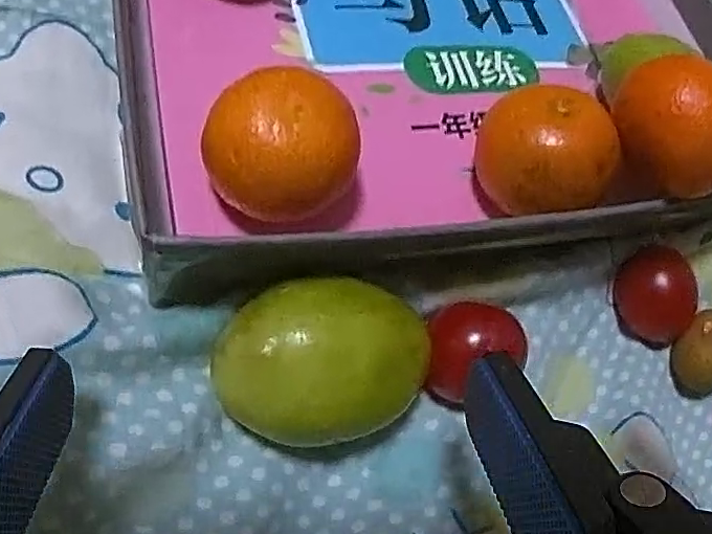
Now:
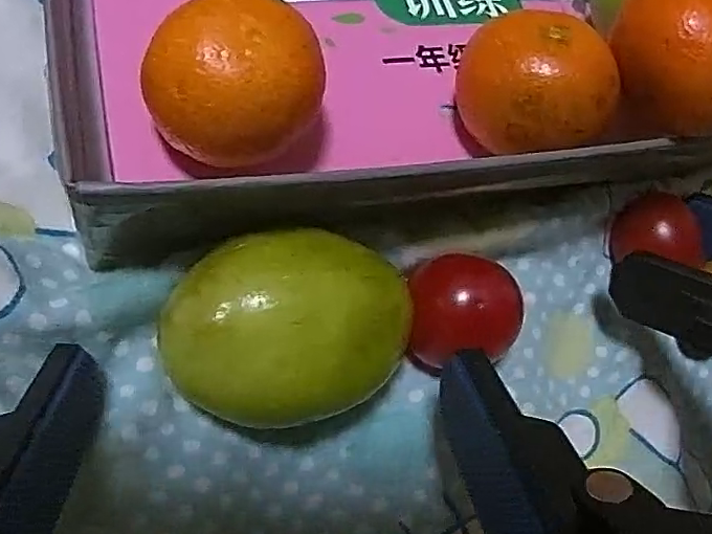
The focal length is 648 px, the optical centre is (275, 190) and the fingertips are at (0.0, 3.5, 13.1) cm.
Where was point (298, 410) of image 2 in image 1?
[329, 432]
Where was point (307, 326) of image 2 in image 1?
[340, 360]
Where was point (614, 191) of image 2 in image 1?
[615, 245]
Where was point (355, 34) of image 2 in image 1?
[387, 102]
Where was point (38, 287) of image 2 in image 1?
[108, 319]
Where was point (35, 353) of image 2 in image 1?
[103, 371]
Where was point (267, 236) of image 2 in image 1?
[305, 282]
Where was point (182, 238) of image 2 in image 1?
[233, 282]
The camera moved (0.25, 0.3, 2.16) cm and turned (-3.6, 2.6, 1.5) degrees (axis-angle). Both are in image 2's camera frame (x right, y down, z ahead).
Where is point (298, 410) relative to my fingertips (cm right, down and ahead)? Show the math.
In image 1: (329, 432)
Lens distortion: too large to triangulate
Estimated depth ≈ 11.4 cm
Right of the camera = (x − centre x) × depth / focal length = (298 − 275) × 11.4 / 648 = 0.4 cm
Down from the camera = (y − centre y) × depth / focal length = (410 − 190) × 11.4 / 648 = 3.9 cm
From the fingertips = (right, down, depth) − fingertips = (0.4, 3.9, 11.4) − (0.0, 3.5, 13.1) = (0.4, 0.4, -1.7) cm
Between the fingers? yes
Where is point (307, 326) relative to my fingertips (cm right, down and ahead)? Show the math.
In image 1: (340, 360)
Lens distortion: too large to triangulate
Estimated depth ≈ 11.1 cm
Right of the camera = (x − centre x) × depth / focal length = (307 − 275) × 11.1 / 648 = 0.5 cm
Down from the camera = (y − centre y) × depth / focal length = (326 − 190) × 11.1 / 648 = 2.3 cm
From the fingertips = (right, down, depth) − fingertips = (0.5, 2.3, 11.1) − (0.0, 3.5, 13.1) = (0.5, -1.2, -2.0) cm
Between the fingers? maybe
